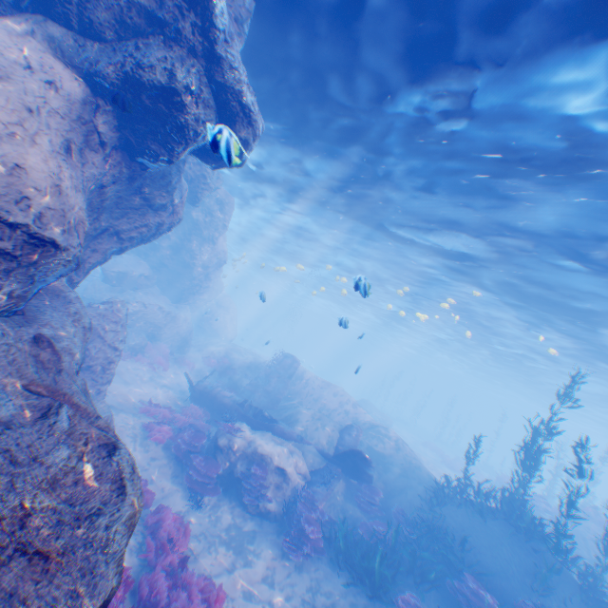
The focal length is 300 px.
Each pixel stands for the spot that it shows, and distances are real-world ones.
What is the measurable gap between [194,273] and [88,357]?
42.2ft

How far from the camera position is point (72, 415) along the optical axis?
4133 mm

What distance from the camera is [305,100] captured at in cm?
1052

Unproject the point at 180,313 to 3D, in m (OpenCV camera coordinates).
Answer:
(-9.30, 0.68, 22.98)

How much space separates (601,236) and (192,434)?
16.8 m

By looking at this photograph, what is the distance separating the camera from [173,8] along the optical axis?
606cm

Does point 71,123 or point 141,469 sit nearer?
point 71,123

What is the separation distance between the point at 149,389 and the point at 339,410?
451 inches

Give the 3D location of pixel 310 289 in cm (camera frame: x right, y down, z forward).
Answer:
(95, -226, 4669)

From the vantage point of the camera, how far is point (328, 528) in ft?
38.1

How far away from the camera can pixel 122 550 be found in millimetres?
3510

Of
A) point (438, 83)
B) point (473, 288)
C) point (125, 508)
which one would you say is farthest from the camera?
point (473, 288)

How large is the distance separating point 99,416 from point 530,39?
1068 centimetres

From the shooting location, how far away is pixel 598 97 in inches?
261

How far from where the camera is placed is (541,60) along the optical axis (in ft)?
21.2

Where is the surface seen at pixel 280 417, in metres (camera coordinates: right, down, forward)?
(-1.24, 6.03, 16.14)

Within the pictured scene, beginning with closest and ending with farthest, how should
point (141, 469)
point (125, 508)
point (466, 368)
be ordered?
point (125, 508), point (141, 469), point (466, 368)

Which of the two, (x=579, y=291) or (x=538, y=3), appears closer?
(x=538, y=3)

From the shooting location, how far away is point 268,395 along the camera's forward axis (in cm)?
1852

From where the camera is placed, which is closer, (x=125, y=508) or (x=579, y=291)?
(x=125, y=508)

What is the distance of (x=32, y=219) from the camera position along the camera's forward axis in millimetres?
5012

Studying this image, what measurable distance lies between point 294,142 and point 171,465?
555 inches

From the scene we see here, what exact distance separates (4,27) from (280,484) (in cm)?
1463
